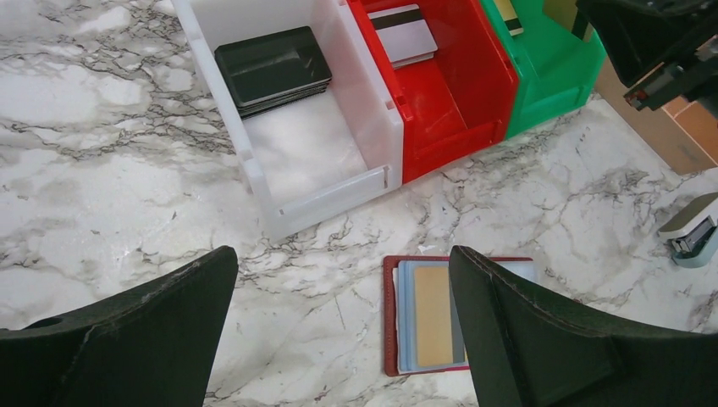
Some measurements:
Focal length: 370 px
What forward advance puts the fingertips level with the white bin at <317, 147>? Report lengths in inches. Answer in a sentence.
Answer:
The gripper's remaining advance to be level with the white bin at <317, 147> is 6.9 inches.
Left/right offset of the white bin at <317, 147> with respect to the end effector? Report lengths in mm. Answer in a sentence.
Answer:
The sideways correction needed to align the end effector with the white bin at <317, 147> is 32 millimetres to the left.
